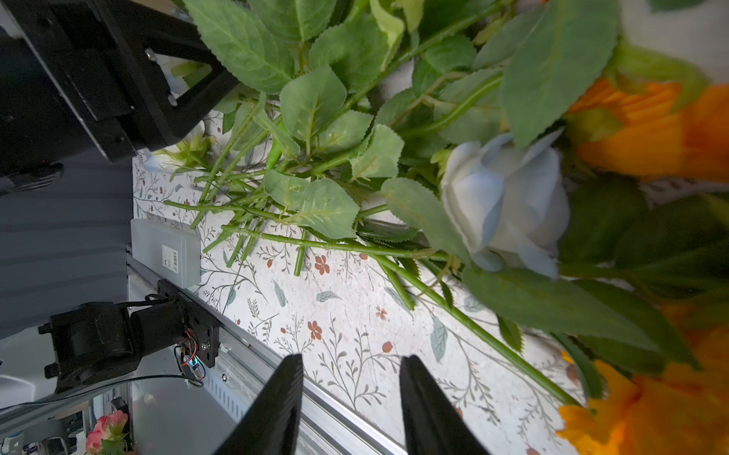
Would the white rose near (502, 192) mostly fit inside a crop of the image's right half?
[A] yes
[B] no
Answer: [A] yes
Gust hitting the white rose near (502, 192) on its outward-facing side: would it move left or right in the photo?
[A] left
[B] right
Answer: [A] left
